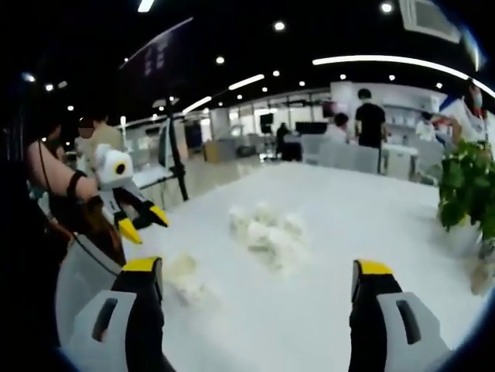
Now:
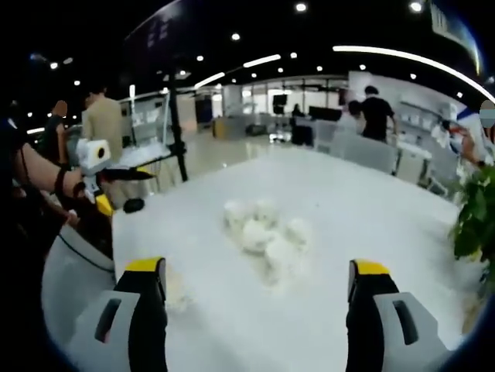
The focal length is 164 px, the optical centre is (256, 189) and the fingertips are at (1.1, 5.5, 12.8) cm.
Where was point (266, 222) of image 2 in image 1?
[266, 222]
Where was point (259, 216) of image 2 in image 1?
[260, 218]
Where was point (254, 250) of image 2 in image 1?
[258, 246]
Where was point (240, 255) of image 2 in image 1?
[245, 253]
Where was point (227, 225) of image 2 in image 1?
[233, 228]
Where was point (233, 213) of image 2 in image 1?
[237, 215]
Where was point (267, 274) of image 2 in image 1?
[271, 265]
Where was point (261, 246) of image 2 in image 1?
[264, 239]
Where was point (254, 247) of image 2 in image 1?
[258, 242]
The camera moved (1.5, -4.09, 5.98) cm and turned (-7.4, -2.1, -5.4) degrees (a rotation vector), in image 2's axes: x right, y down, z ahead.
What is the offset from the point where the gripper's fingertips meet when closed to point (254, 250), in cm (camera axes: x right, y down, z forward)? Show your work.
Same point in image 1: (258, 246)
Lens distortion: small
With the camera's turn undone = (258, 246) rotated by (7.4, 2.1, 5.4) degrees = (260, 223)
Shift in y = 223 - 250 = -27 px
Pixels from centre = 223 - 189 = 34 px
Depth = (focal length * move down - pixels from centre * move ahead) / shift = (164 * (-4.09) - 34 * 5.98) / (-27) = (-670.76 - 203.32) / (-27) = -874.08 / (-27) = 32.4 cm
Right of the camera ≈ -0.4 cm
Down from the camera ≈ 12.7 cm
Offset = (right, down, depth) - fingertips = (-0.4, 12.7, 32.4) - (1.1, 5.5, 12.8) = (-1.5, 7.2, 19.6) cm
Between the fingers? no
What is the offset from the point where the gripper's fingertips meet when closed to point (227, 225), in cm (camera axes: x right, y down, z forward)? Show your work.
Same point in image 1: (233, 228)
Lens distortion: small
With the camera's turn undone = (233, 228) rotated by (7.4, 2.1, 5.4) degrees = (237, 204)
Shift in y = 204 - 225 = -21 px
Pixels from centre = 204 - 189 = 15 px
Depth = (focal length * move down - pixels from centre * move ahead) / shift = (164 * (-4.09) - 15 * 5.98) / (-21) = (-670.76 - 89.7) / (-21) = -760.46 / (-21) = 36.2 cm
Right of the camera = (x - centre x) * depth / focal length = (227 - 256) * 36.2 / 164 = -6.4 cm
Down from the camera = (y - centre y) * depth / focal length = (225 - 189) * 36.2 / 164 = 7.9 cm
Offset = (right, down, depth) - fingertips = (-6.4, 7.9, 36.2) - (1.1, 5.5, 12.8) = (-7.5, 2.4, 23.4) cm
Between the fingers? no
